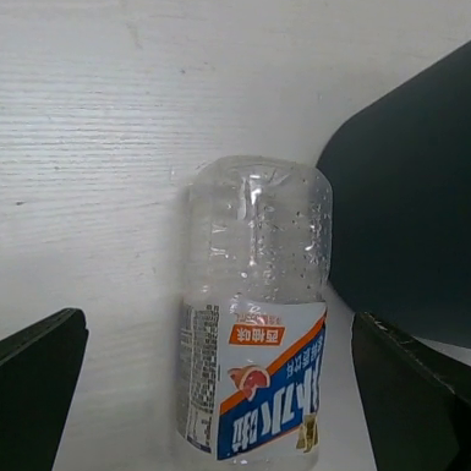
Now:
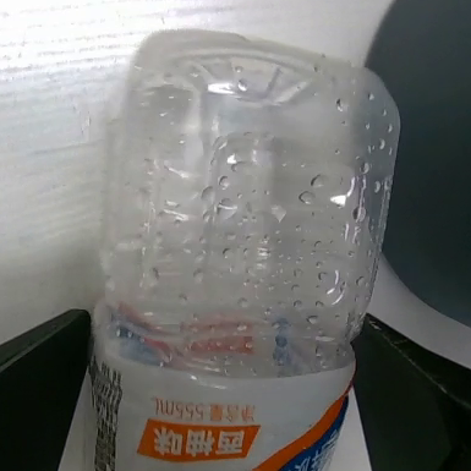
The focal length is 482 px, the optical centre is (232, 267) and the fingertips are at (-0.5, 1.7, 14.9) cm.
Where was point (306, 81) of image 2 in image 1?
[288, 174]
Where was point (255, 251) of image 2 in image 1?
[274, 245]
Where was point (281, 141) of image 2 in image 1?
[280, 198]
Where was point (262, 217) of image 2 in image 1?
[276, 231]
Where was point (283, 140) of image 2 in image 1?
[280, 197]
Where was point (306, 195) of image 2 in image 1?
[295, 220]
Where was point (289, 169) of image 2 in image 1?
[285, 209]
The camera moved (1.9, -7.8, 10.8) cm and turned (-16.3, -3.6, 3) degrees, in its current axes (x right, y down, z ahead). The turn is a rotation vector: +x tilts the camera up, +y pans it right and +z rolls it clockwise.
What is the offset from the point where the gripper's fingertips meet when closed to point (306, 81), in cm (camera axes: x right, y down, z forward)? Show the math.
Same point in image 1: (288, 174)
Lens distortion: small
With the camera's turn undone = (288, 174) rotated by (16.3, 3.6, -3) degrees = (317, 13)
Disparity in y = 13 − 81 = -68 px
Pixels from centre = 13 − 267 = -254 px
Depth = (focal length × move down − pixels from centre × move ahead) / disparity = (482 × (-7.8) − (-254) × 10.8) / (-68) = (-3759.6 − (-2743.2)) / (-68) = -1016.4 / (-68) = 14.9 cm
Right of the camera = (x − centre x) × depth / focal length = (306 − 232) × 14.9 / 482 = 2.3 cm
Down from the camera = (y − centre y) × depth / focal length = (81 − 267) × 14.9 / 482 = -5.7 cm
From the fingertips = (right, down, depth) − fingertips = (2.3, -5.7, 14.9) − (-0.5, 1.7, 14.9) = (2.8, -7.4, 0.0) cm
Between the fingers? no
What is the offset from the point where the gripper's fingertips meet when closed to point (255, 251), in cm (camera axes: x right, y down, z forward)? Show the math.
Same point in image 1: (274, 245)
Lens distortion: small
With the camera's turn undone = (274, 245) rotated by (16.3, 3.6, -3) degrees = (303, 98)
Disparity in y = 98 − 251 = -153 px
Pixels from centre = 98 − 267 = -169 px
Depth = (focal length × move down − pixels from centre × move ahead) / disparity = (482 × (-7.8) − (-169) × 10.8) / (-153) = (-3759.6 − (-1825.2)) / (-153) = -1934.4 / (-153) = 12.6 cm
Right of the camera = (x − centre x) × depth / focal length = (255 − 232) × 12.6 / 482 = 0.6 cm
Down from the camera = (y − centre y) × depth / focal length = (251 − 267) × 12.6 / 482 = -0.4 cm
From the fingertips = (right, down, depth) − fingertips = (0.6, -0.4, 12.6) − (-0.5, 1.7, 14.9) = (1.1, -2.1, -2.3) cm
Between the fingers? no
